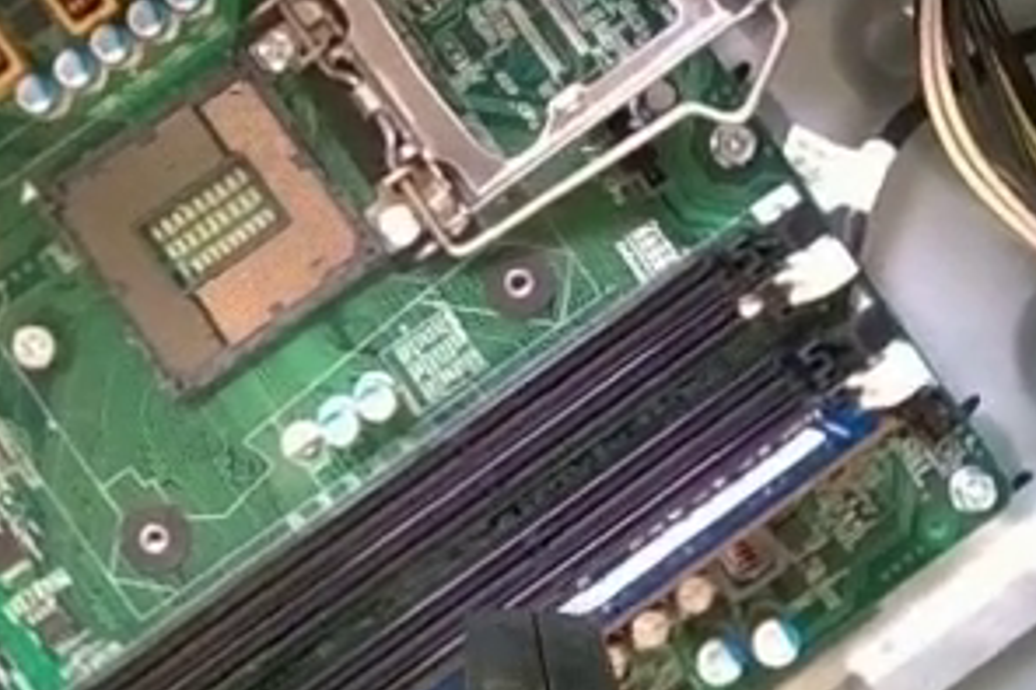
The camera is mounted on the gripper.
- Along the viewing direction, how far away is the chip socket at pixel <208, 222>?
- ~23.4 cm.
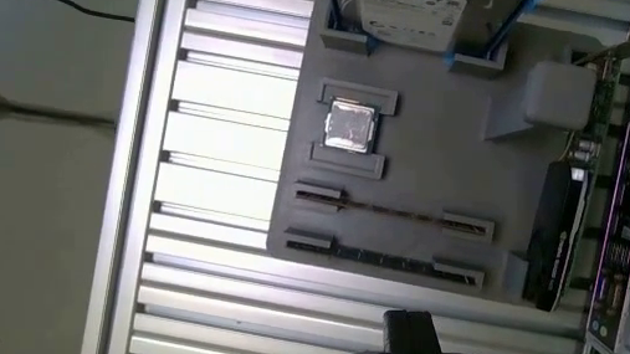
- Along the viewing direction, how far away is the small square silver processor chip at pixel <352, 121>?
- ~35.2 cm.
